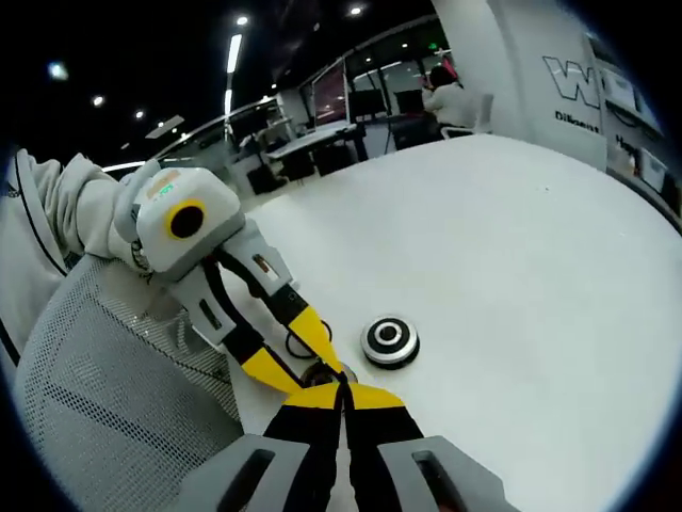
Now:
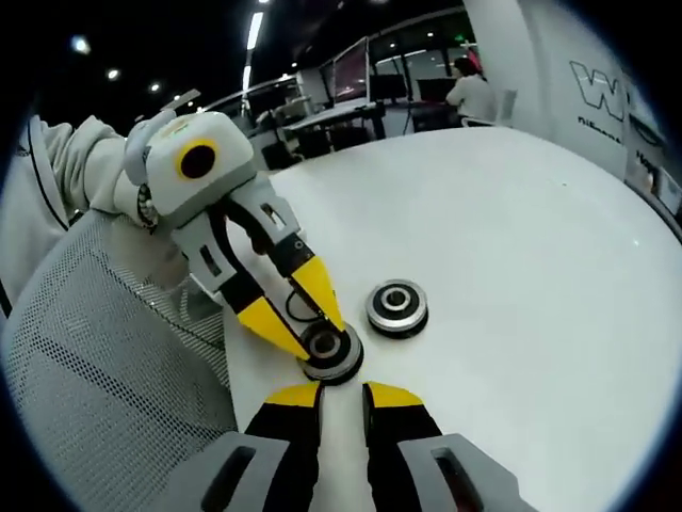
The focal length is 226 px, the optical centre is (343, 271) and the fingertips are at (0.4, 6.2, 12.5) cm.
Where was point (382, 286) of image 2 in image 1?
[374, 322]
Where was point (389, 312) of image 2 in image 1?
[382, 346]
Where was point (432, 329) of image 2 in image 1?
[423, 358]
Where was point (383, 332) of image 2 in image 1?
[378, 364]
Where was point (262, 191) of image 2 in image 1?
[253, 241]
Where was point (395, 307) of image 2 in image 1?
[388, 342]
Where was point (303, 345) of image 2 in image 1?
[304, 386]
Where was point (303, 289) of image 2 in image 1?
[301, 336]
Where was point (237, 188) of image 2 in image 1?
[227, 239]
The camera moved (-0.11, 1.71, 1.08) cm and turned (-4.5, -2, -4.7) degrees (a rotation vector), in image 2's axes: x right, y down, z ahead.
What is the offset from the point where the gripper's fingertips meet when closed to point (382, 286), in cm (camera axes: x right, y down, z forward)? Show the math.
Same point in image 1: (374, 322)
Lens distortion: small
With the camera's turn undone = (374, 322) rotated by (4.5, 2, 4.7) degrees = (378, 307)
Parallax in y = 307 - 286 = 21 px
Pixels from centre = 307 - 271 = 36 px
Depth = (focal length * move down - pixels from centre * move ahead) / parallax = (226 * 1.71 - 36 * 1.08) / 21 = (386.46 - 38.88) / 21 = 347.58 / 21 = 16.6 cm
Right of the camera = (x - centre x) * depth / focal length = (382 - 343) * 16.6 / 226 = 2.9 cm
Down from the camera = (y - centre y) * depth / focal length = (286 - 271) * 16.6 / 226 = 1.1 cm
Offset = (right, down, depth) - fingertips = (2.9, 1.1, 16.6) - (0.4, 6.2, 12.5) = (2.5, -5.1, 4.1) cm
Between the fingers? no
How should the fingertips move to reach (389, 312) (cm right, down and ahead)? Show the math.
Same point in image 1: (382, 346)
Lens distortion: too large to triangulate
Estimated depth: about 14.4 cm
Right of the camera = (x - centre x) * depth / focal length = (389 - 343) * 14.4 / 226 = 2.9 cm
Down from the camera = (y - centre y) * depth / focal length = (312 - 271) * 14.4 / 226 = 2.6 cm
Offset = (right, down, depth) - fingertips = (2.9, 2.6, 14.4) - (0.4, 6.2, 12.5) = (2.5, -3.6, 1.9) cm
Between the fingers? no
